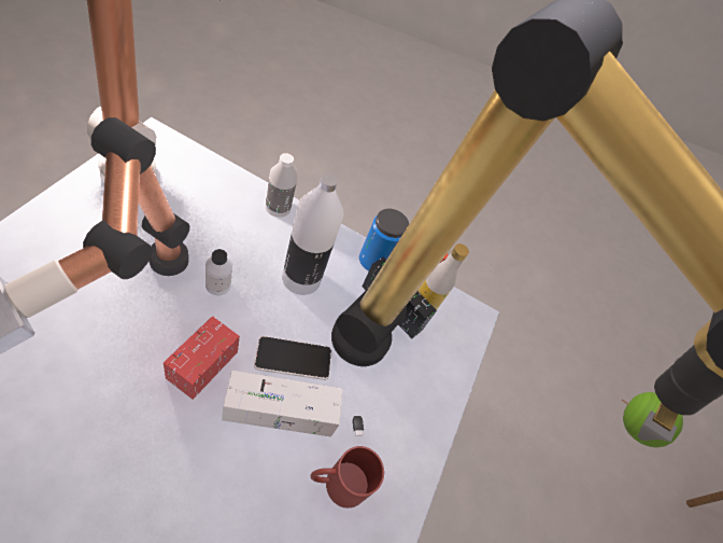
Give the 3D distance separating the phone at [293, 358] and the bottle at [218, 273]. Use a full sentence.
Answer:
The 3D distance between the phone at [293, 358] and the bottle at [218, 273] comes to 223mm.
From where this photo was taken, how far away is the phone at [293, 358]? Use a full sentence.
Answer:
The picture puts the phone at [293, 358] at a depth of 984mm.
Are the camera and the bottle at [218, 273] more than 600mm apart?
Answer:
Yep
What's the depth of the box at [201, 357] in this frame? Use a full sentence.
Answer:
The box at [201, 357] appears at a camera distance of 872mm.
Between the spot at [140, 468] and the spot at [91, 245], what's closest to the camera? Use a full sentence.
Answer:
Between the spot at [140, 468] and the spot at [91, 245], the lens is nearest to the spot at [91, 245].
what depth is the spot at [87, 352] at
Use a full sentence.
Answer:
The depth of the spot at [87, 352] is 896mm.
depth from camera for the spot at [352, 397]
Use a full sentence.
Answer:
The range from the camera to the spot at [352, 397] is 978mm.
